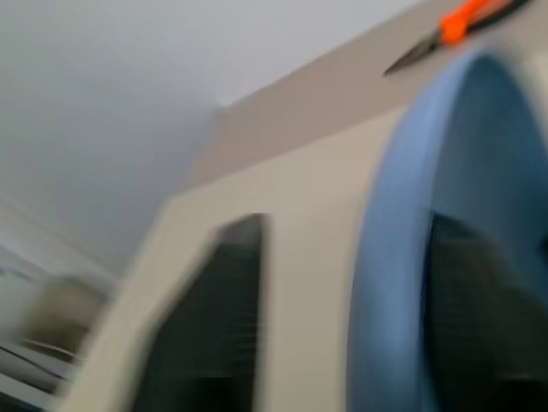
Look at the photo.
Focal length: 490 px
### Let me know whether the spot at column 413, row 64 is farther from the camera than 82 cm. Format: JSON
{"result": false}

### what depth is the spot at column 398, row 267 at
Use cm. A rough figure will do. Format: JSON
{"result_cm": 8}

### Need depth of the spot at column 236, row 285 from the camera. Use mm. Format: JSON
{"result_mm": 69}

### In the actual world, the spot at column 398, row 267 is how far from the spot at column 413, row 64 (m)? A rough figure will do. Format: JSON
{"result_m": 0.44}

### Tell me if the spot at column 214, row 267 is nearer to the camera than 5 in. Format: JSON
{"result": true}

